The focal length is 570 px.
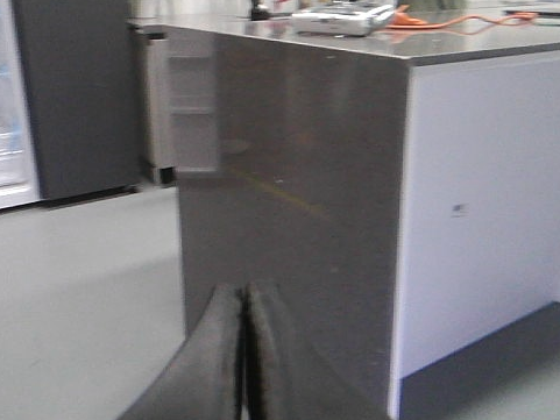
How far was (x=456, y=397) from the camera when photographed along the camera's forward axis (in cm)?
156.6

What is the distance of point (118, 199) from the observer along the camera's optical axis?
2.814 m

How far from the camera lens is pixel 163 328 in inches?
71.02

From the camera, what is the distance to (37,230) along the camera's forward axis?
246.4 centimetres

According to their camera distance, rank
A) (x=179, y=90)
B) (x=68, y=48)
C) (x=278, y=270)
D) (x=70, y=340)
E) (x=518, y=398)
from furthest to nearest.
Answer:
(x=68, y=48) > (x=70, y=340) > (x=518, y=398) > (x=179, y=90) > (x=278, y=270)

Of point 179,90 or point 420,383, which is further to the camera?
point 420,383

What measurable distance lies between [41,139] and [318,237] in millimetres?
1899

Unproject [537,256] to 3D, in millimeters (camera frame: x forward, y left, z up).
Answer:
(1857, -790, -141)

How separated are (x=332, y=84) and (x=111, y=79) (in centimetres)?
194.0

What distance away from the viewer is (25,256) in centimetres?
224.8

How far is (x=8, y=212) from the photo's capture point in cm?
266.2

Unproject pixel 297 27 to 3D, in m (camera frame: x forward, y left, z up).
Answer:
(1.198, -0.037, 0.385)

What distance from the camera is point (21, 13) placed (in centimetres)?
234.0

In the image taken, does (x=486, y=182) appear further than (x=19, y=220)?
No

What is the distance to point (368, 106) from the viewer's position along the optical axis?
0.925 m

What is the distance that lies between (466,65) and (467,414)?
980 mm

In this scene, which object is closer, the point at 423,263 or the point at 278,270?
the point at 278,270

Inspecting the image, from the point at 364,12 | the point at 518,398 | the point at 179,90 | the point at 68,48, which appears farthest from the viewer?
the point at 68,48

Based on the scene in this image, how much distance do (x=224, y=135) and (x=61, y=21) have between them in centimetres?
156.4

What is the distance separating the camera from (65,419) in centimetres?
144.5

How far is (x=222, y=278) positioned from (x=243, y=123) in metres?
0.440

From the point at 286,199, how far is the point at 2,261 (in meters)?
1.530

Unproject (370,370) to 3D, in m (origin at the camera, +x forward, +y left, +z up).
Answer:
(1.067, -0.161, -0.286)
